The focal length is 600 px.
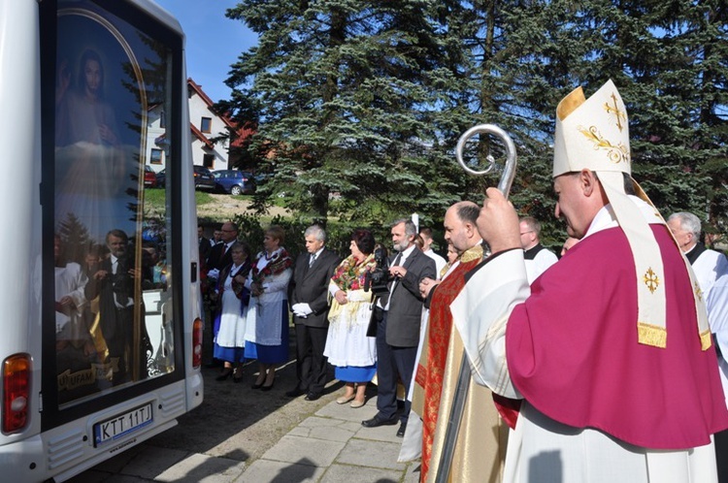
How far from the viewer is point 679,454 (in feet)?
5.64

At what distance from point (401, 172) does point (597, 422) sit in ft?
39.6

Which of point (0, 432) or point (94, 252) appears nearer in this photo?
point (0, 432)

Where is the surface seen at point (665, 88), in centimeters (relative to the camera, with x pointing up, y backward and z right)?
(382, -1488, 752)

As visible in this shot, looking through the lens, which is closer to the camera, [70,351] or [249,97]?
[70,351]

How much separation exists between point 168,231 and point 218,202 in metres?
20.8

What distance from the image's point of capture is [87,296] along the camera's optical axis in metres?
3.58

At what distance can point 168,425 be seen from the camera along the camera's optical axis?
4285 millimetres

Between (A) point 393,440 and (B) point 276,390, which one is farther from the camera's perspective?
(B) point 276,390

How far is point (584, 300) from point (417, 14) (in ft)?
43.4

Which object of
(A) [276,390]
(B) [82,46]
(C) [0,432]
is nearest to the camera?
(C) [0,432]

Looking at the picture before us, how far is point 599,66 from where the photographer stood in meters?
15.0

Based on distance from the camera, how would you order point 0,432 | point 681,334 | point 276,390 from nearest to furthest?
point 681,334 < point 0,432 < point 276,390

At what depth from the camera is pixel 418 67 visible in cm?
1402

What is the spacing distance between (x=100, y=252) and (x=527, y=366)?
9.60 ft

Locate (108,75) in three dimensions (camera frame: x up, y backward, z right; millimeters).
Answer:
(1057, -3785, -1624)

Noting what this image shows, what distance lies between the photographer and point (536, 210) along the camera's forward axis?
14859 millimetres

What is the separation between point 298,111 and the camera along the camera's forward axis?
13953 millimetres

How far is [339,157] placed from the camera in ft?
44.4

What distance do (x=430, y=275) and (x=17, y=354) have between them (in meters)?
3.45

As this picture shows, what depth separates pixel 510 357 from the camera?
1.69 metres

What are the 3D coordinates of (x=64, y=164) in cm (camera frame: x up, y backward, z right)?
(44, -341, -171)

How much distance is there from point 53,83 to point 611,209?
115 inches
